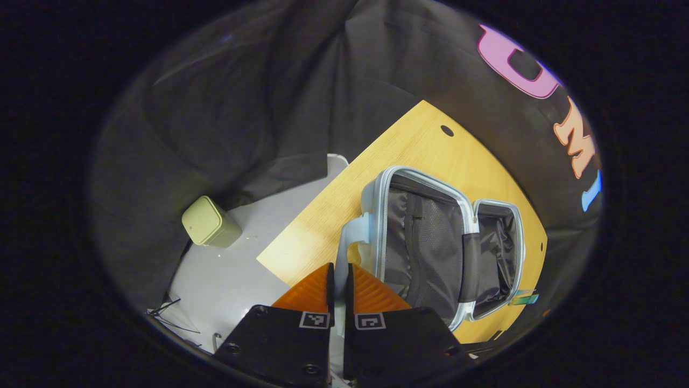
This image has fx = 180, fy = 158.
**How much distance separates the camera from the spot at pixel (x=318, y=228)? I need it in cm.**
Around 26.2 cm.

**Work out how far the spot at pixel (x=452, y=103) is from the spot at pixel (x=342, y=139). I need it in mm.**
They're about 704 mm apart.

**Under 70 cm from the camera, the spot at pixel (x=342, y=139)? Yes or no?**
no

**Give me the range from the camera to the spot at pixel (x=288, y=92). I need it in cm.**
51.3 cm or so.

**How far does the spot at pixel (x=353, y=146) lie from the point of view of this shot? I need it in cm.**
Looks like 106.4 cm.

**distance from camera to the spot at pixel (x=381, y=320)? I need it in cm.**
Approximately 6.1 cm.

